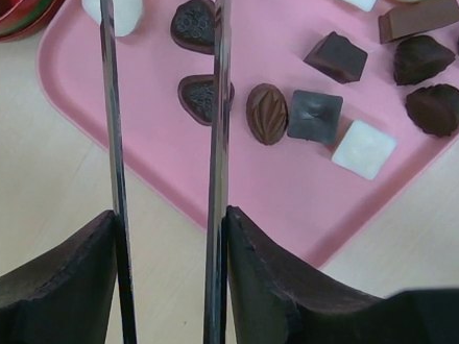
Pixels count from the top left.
[request] Is the width of the dark square located at (315, 112) above 40 millimeters? True or false?
[reply] false
[request] gripper aperture needed for the cream-white square located at (366, 148)? Use a full sentence.
[reply] From the image, the width of the cream-white square located at (366, 148) is estimated at 26 millimeters.
[request] Estimate, in the real 3D scene, the distance from the dark square located at (315, 112) to the cream-white square located at (366, 148). Use a full sentence.
[reply] The dark square located at (315, 112) and the cream-white square located at (366, 148) sit about 35 millimeters from each other.
[request] How far does the camera sit from the dark square located at (315, 112)? Use a full sentence.
[reply] Seen from the camera, the dark square located at (315, 112) lies at a depth of 223 millimeters.
